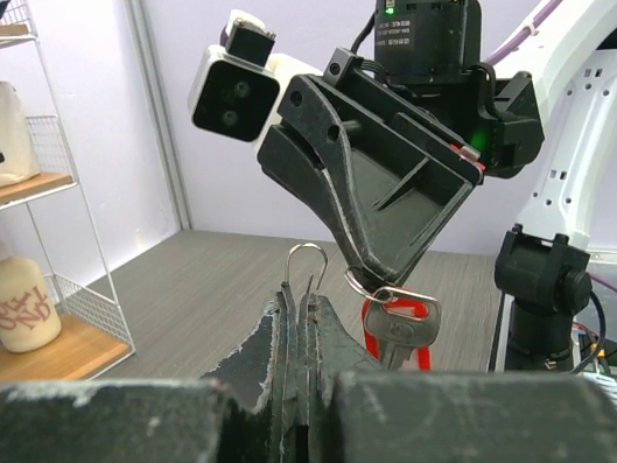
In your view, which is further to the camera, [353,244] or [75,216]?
[75,216]

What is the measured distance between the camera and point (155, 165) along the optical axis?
101.0 cm

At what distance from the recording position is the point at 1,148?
1.673 ft

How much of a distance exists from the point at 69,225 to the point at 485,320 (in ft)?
2.356

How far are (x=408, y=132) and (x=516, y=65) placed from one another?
18.7 centimetres

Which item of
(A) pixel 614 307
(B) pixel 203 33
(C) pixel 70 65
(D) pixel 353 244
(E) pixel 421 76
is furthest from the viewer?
(B) pixel 203 33

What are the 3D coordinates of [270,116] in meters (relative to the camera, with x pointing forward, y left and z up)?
(0.267, 0.022, 0.067)

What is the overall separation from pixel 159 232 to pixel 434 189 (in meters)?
0.914

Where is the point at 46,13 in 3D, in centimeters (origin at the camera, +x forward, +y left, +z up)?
(77.2, 43.8, 36.4)

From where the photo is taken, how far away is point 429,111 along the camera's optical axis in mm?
291

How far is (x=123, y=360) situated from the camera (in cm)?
60.7

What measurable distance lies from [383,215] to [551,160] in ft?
1.214

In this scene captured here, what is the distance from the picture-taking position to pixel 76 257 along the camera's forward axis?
0.843m

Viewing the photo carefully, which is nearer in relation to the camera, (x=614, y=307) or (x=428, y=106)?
(x=428, y=106)

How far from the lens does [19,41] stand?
1.608 ft

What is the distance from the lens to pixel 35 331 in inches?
24.61

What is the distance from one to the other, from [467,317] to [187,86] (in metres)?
0.710

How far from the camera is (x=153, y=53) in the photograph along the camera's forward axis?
955 millimetres

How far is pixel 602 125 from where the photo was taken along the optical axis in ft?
1.430

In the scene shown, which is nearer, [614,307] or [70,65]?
[614,307]

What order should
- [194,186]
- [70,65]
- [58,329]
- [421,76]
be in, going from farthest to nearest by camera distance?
1. [194,186]
2. [70,65]
3. [58,329]
4. [421,76]

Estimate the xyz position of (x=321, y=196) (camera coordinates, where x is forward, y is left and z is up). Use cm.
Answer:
(20.2, -0.6, 1.5)

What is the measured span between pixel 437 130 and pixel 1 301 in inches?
24.22
